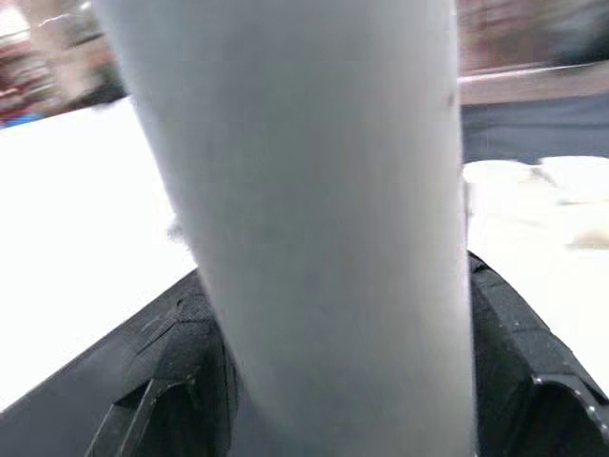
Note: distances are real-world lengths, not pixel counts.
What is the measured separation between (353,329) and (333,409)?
0.57 inches

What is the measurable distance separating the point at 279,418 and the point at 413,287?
0.030 meters

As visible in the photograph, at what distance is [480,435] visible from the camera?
0.068m

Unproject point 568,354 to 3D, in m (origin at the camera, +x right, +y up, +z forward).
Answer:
(0.043, -0.021, 0.062)

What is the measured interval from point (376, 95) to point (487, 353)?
5.0 centimetres

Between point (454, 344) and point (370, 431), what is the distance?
0.019 metres

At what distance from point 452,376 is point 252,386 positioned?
1.25 inches

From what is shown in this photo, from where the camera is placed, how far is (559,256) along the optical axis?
285mm

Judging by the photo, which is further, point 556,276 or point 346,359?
point 556,276

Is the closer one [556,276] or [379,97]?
[379,97]

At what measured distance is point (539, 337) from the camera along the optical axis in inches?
2.51

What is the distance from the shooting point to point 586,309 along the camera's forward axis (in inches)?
10.17

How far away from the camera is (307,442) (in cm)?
6.1

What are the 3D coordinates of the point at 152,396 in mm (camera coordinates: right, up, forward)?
(-23, -26, 58)

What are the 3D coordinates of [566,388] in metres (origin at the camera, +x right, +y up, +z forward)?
(0.039, -0.025, 0.056)

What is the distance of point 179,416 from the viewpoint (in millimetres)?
62

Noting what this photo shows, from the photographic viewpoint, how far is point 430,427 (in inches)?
2.37

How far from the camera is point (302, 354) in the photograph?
5.6 cm

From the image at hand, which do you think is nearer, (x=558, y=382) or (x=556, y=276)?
(x=558, y=382)

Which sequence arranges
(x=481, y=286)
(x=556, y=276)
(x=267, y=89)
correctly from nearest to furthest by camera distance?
(x=267, y=89), (x=481, y=286), (x=556, y=276)

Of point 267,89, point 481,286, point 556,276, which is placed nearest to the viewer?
point 267,89

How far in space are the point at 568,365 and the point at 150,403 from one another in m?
0.065

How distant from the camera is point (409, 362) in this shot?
5.6cm
